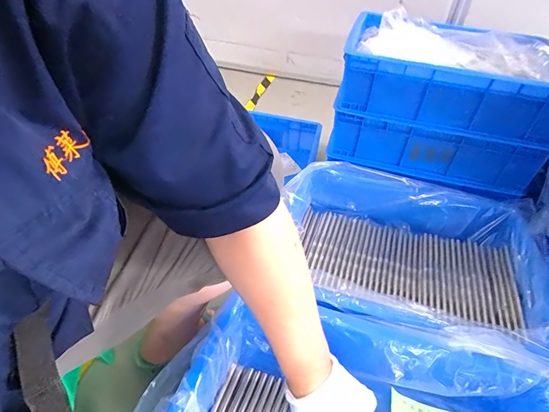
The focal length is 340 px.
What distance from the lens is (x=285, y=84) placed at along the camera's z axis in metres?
1.628

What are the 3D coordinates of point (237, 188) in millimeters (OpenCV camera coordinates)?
(-27, -13, 254)

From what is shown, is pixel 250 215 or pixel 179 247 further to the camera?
pixel 179 247

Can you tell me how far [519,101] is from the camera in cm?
56.0

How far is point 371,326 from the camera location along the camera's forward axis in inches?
16.49

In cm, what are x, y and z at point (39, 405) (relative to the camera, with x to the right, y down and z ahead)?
(-16.5, 14.1, 24.3)

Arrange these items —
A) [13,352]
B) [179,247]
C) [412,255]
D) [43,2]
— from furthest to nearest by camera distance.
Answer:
[412,255] > [179,247] > [13,352] > [43,2]

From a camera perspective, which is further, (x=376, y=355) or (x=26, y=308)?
(x=376, y=355)

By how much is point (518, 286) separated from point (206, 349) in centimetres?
49.5

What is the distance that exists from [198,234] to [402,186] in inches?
18.81

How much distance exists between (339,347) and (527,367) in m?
0.217

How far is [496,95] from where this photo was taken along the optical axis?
1.843ft

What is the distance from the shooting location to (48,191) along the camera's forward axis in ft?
0.554

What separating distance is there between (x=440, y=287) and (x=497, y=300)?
88 millimetres

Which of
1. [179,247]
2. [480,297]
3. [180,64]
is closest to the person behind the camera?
[180,64]

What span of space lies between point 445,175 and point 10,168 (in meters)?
0.684

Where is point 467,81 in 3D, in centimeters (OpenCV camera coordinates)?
(32.5, -20.8, 55.7)

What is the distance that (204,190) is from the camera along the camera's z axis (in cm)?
24.3

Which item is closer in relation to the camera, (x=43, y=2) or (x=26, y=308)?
(x=43, y=2)

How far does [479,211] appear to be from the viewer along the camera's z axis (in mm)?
611

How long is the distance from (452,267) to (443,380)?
236 mm

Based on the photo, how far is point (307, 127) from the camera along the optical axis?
1.032 m

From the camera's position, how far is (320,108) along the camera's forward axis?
1652 millimetres
